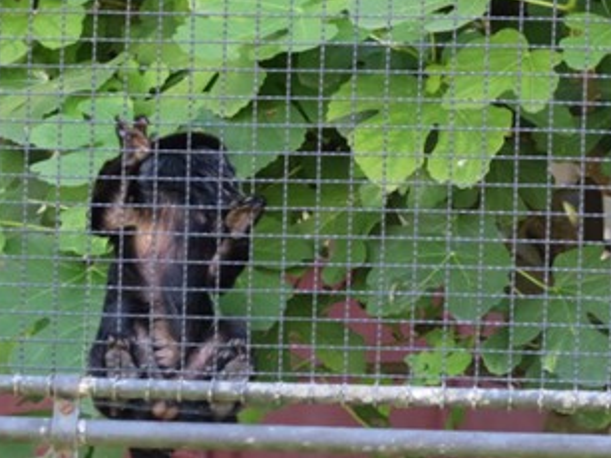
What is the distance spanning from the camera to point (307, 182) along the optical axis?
26.0 ft

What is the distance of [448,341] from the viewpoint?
27.1 ft

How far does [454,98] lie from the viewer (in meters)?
7.54

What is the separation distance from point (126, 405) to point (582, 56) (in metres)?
1.06

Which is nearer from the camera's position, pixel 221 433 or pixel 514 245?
pixel 221 433

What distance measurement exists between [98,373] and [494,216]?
0.97 meters

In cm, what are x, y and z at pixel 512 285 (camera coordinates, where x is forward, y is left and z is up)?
(816, -42, -12)

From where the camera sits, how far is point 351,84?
25.6ft

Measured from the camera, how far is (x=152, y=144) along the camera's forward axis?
25.1ft

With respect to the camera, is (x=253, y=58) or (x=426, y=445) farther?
(x=253, y=58)

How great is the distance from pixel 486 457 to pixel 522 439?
145 millimetres

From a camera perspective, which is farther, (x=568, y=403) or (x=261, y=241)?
(x=261, y=241)

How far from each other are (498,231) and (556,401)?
208 cm

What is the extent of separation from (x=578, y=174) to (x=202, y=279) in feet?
4.73

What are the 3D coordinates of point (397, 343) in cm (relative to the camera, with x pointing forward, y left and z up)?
(863, -20, -25)

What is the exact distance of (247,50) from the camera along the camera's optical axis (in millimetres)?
7805

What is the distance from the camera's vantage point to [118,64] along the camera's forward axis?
8071mm

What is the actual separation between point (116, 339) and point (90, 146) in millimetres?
383

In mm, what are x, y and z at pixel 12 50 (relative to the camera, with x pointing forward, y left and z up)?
(8189, 600, 366)

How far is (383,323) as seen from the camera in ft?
26.9

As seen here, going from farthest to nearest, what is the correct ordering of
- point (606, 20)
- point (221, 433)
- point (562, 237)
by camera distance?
1. point (562, 237)
2. point (606, 20)
3. point (221, 433)

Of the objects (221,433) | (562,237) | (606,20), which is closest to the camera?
(221,433)

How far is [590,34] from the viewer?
7.38m
